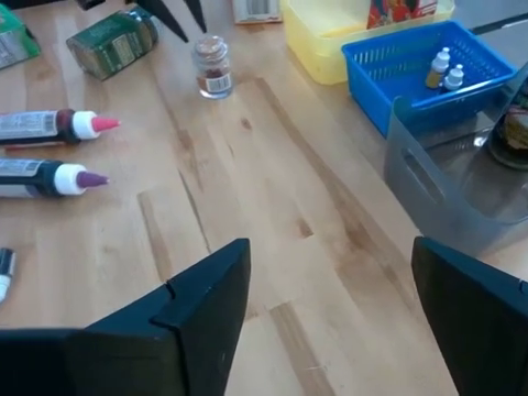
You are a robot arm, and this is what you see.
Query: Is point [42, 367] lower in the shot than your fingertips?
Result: yes
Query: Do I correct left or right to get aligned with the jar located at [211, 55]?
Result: left
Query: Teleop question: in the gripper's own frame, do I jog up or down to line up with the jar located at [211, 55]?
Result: up
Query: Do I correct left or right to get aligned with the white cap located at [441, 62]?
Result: right
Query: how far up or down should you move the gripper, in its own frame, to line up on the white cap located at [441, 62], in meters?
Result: up: 0.056 m
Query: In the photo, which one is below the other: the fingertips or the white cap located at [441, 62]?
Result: the fingertips
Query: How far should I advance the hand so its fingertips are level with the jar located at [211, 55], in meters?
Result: roughly 0.311 m
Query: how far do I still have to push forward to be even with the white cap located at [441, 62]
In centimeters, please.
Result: roughly 33.0 cm
